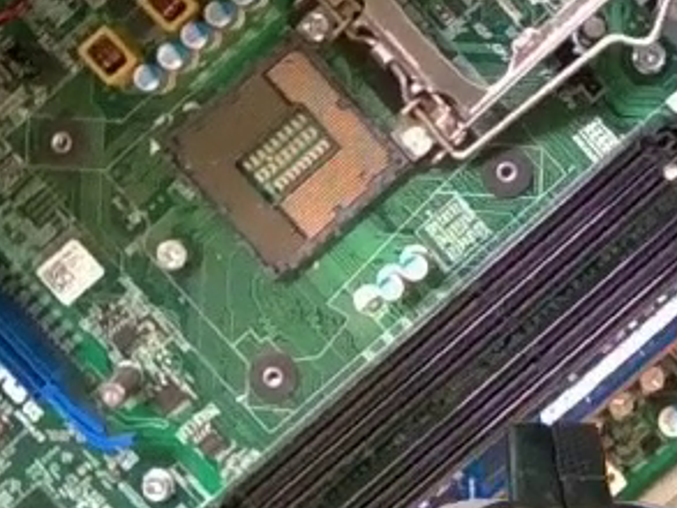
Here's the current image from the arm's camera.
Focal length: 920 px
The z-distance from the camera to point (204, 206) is 0.22 meters.
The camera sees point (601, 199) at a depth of 0.21 meters.
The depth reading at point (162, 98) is 0.22 meters.
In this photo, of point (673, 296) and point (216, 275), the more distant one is point (216, 275).
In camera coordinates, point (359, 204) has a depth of 0.22 meters.
